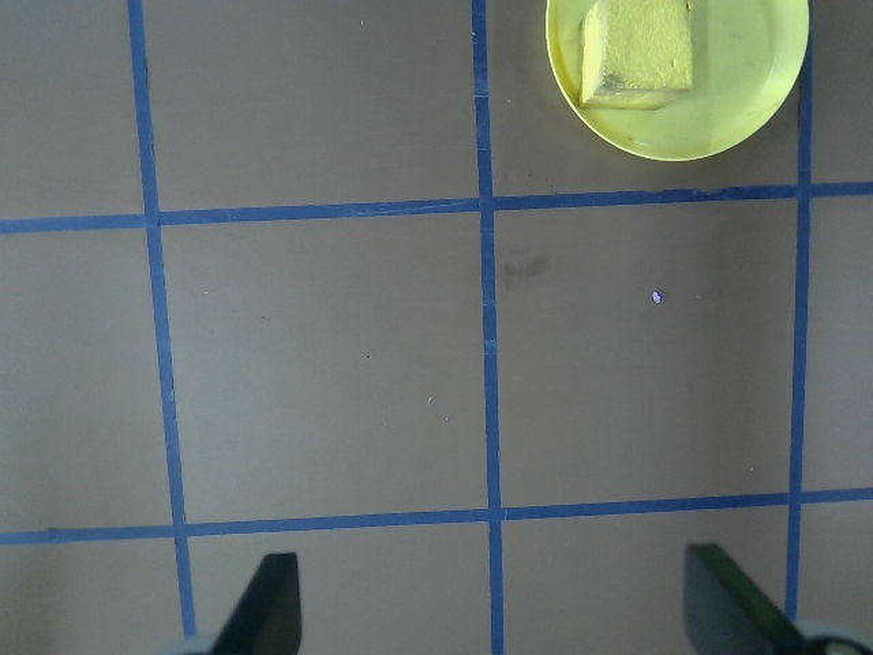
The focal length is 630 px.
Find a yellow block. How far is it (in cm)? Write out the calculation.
Position in the image: (633, 48)
Endpoints: (581, 55), (692, 55)
Apparent size = 692 - 581 = 111 px
Real size ≈ 7.1 cm
Depth = focal length × real size / apparent size = 630 × 7.1 / 111 = 40.3 cm
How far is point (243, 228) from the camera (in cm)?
46.2
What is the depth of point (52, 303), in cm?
46.6
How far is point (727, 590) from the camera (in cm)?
12.3
